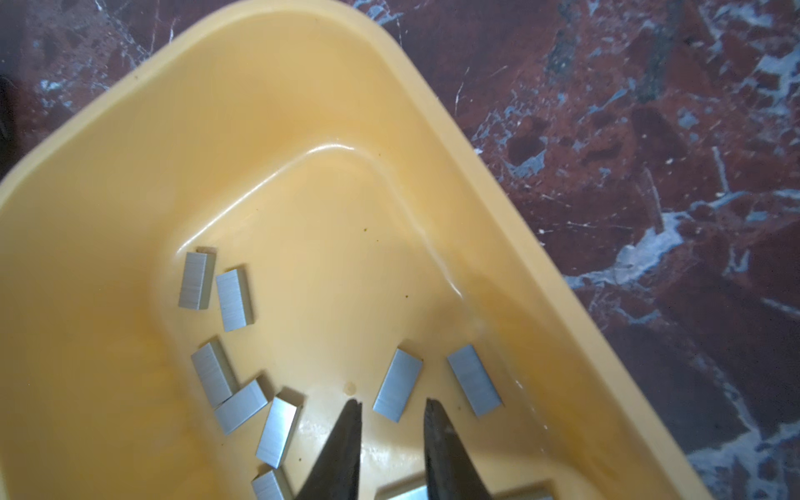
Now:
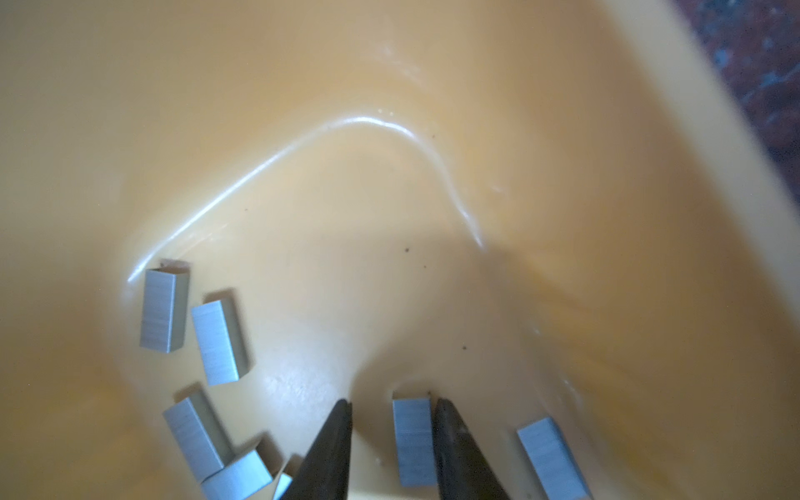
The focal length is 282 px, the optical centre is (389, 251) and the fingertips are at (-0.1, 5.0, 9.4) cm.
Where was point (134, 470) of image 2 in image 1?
[168, 392]
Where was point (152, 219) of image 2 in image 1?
[193, 216]
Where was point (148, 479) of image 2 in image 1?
[177, 402]
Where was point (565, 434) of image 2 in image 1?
[482, 358]
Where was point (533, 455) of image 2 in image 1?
[459, 374]
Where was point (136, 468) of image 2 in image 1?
[170, 392]
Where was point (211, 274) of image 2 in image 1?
[231, 254]
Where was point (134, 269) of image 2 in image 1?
[177, 251]
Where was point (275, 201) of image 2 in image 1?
[276, 202]
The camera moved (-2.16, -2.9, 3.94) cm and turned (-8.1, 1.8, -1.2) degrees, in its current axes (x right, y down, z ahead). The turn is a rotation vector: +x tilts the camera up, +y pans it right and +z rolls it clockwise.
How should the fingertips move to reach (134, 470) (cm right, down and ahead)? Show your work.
Match in image 1: (168, 392)
Lens distortion: small
Without the rotation = (168, 392) rotated by (8.1, -1.8, 1.2) degrees = (164, 343)
Disparity in y = 343 − 470 = -127 px
Pixels from centre = 343 − 251 = 92 px
Depth = (focal length × move down − pixels from centre × move ahead) ÷ disparity = (282 × (-2.9) − 92 × 3.94) ÷ (-127) = (-817.8 − 362.48) ÷ (-127) = -1180.28 ÷ (-127) = 9.3 cm
Right of the camera ≈ -8.4 cm
Down from the camera ≈ 6.8 cm
Offset = (right, down, depth) − fingertips = (-8.4, 6.8, 9.3) − (-0.1, 5.0, 9.4) = (-8.3, 1.8, -0.1) cm
Would closing now pinch that exact spot? no
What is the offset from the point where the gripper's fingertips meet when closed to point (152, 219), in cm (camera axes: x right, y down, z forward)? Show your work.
Match in image 1: (193, 216)
Lens distortion: small
Without the rotation = (193, 216) rotated by (8.1, -1.8, 1.2) degrees = (175, 169)
Disparity in y = 169 − 219 = -50 px
Pixels from centre = 169 − 251 = -82 px
Depth = (focal length × move down − pixels from centre × move ahead) ÷ disparity = (282 × (-2.9) − (-82) × 3.94) ÷ (-50) = (-817.8 − (-323.08)) ÷ (-50) = -494.72 ÷ (-50) = 9.9 cm
Right of the camera = (x − centre x) × depth ÷ focal length = (152 − 389) × 9.9 ÷ 282 = -8.3 cm
Down from the camera = (y − centre y) × depth ÷ focal length = (219 − 251) × 9.9 ÷ 282 = -1.1 cm
Offset = (right, down, depth) − fingertips = (-8.3, -1.1, 9.9) − (-0.1, 5.0, 9.4) = (-8.2, -6.1, 0.5) cm
Would closing now pinch that exact spot? no
